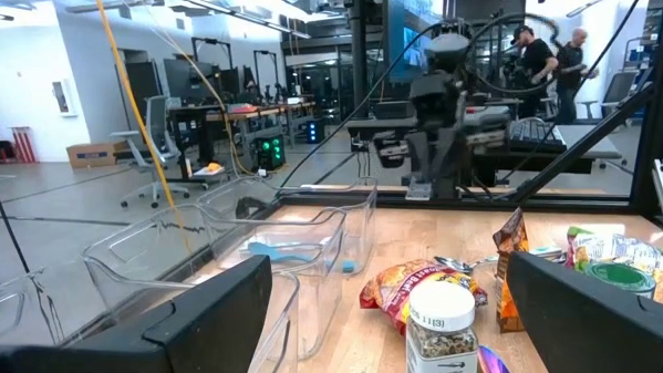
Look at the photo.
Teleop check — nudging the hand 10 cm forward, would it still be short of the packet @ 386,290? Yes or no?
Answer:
Yes
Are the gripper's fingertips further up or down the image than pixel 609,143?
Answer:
Down
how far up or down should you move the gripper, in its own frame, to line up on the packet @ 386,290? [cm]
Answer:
17.8 cm down
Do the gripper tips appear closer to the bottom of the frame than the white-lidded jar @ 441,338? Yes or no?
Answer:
No
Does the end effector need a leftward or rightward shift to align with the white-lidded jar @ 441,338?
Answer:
Right
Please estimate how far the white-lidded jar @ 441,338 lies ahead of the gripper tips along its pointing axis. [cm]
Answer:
About 9.8 cm
